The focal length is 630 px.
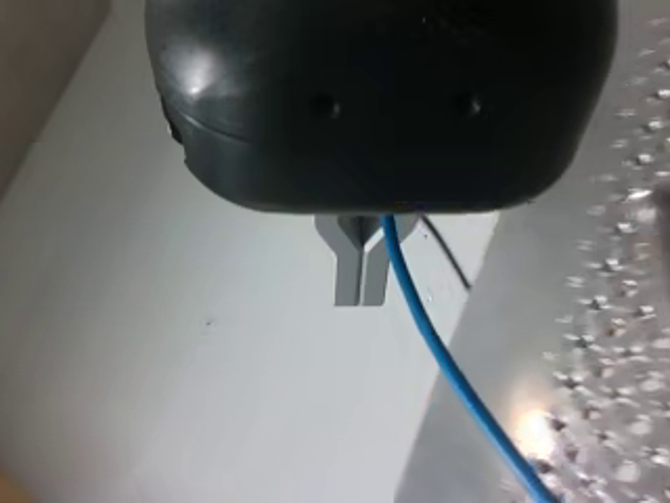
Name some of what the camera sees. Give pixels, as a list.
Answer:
- cable (444, 357)

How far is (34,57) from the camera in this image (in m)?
2.11

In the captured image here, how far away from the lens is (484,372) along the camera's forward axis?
1.034 ft

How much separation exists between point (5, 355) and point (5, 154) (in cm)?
73.2

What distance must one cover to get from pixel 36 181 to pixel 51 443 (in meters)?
0.96

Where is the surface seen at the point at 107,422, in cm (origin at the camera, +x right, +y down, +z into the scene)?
(-50.8, 38.2, 139.6)

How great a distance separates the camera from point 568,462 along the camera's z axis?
277 millimetres

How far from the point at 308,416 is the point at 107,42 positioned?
1.70m

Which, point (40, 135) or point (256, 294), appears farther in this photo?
point (40, 135)

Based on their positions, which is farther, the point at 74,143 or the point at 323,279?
the point at 74,143

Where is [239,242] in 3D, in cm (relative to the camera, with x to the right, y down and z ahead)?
(-21.9, -2.2, 145.2)

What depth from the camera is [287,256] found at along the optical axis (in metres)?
1.35

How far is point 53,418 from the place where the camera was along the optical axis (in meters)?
1.49

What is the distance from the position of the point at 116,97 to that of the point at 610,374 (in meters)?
2.03

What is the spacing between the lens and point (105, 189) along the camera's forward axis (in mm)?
1841

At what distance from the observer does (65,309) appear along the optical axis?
1667 millimetres

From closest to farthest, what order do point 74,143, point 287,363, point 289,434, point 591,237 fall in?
point 591,237 → point 289,434 → point 287,363 → point 74,143

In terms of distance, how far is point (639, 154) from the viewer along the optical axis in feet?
1.08
